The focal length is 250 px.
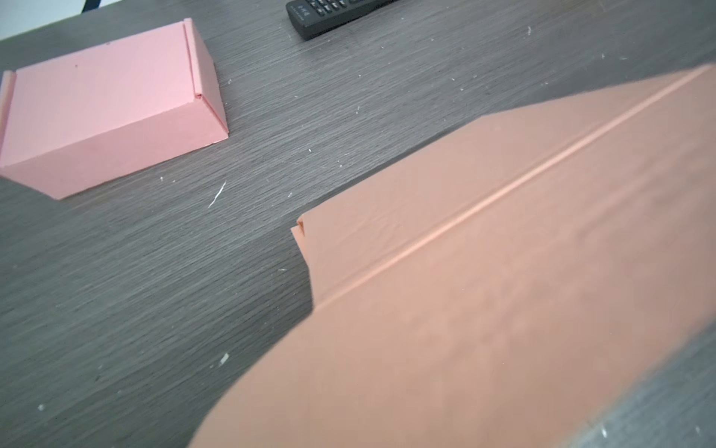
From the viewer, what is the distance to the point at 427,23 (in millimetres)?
277

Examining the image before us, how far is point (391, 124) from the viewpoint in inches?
8.91

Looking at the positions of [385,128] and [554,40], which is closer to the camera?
[385,128]

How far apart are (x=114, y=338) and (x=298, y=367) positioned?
178 millimetres

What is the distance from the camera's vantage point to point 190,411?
5.98 inches

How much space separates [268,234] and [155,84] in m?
0.15

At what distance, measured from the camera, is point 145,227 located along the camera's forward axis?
20.1cm

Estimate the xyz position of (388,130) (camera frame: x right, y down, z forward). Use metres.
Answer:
(0.019, -0.069, 0.223)

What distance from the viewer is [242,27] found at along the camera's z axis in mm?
292

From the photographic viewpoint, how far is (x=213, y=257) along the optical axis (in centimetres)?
18.8

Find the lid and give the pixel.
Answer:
(484, 310)

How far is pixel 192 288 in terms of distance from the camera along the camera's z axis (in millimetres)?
180

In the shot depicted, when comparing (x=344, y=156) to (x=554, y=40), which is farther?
(x=554, y=40)

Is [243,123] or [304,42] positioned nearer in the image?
[243,123]

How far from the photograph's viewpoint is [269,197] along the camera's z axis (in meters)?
0.20

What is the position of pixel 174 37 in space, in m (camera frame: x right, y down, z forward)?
(-0.173, -0.147, 0.223)

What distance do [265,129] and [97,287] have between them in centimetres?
16.9

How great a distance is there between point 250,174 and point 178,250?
7.7cm
